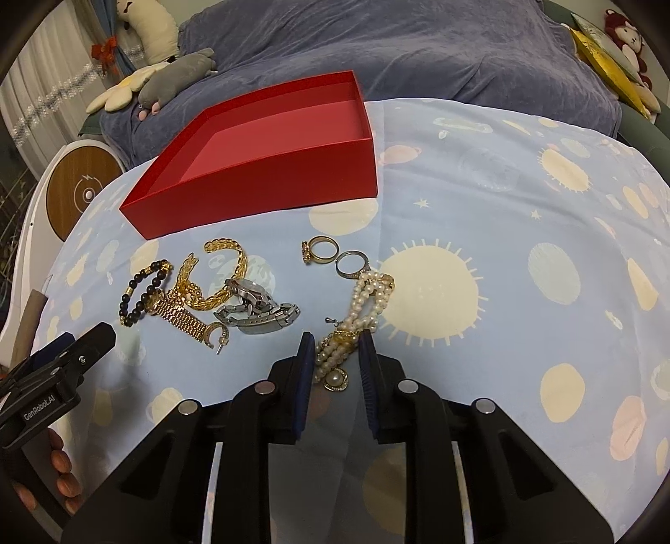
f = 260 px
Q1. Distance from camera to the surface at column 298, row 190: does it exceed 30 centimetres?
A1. No

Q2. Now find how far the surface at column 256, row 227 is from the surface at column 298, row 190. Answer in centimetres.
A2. Roughly 4.3 centimetres

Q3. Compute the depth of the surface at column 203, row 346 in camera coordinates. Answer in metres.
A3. Roughly 0.142 metres

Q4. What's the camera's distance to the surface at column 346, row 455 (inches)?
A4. Roughly 3.8 inches

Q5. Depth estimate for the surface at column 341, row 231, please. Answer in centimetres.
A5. Roughly 17.3 centimetres

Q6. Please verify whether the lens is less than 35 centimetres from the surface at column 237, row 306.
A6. Yes

